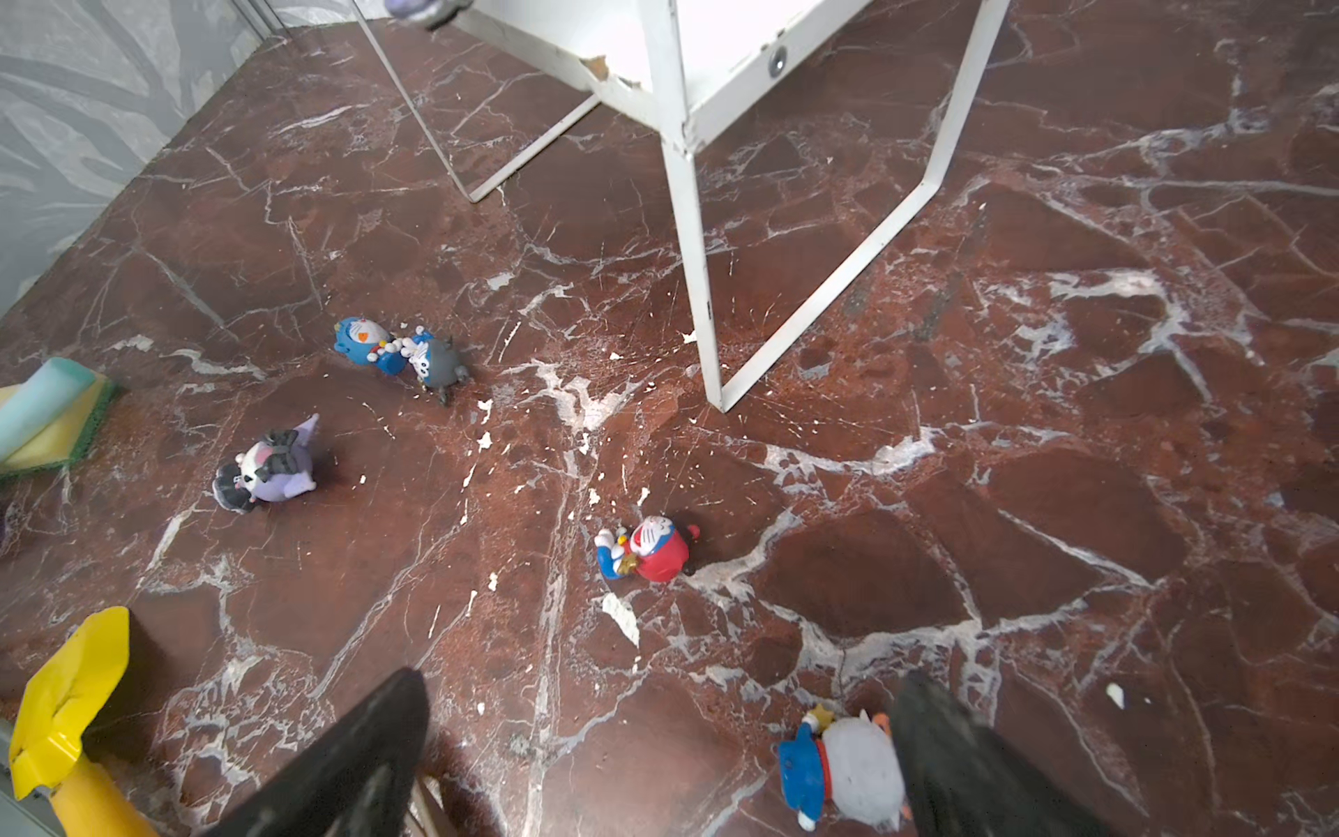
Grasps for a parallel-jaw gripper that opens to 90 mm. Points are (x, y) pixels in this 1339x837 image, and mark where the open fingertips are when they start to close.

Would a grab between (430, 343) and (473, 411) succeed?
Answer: No

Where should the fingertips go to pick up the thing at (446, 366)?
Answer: [[421, 404], [479, 347]]

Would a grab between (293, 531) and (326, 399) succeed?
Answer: Yes

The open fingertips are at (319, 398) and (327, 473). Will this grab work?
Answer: No

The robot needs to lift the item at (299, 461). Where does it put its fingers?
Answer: [[232, 516], [331, 454]]

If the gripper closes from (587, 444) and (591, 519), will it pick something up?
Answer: No

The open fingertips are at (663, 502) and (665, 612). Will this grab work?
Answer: Yes

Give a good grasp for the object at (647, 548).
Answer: [[641, 482], [646, 641]]

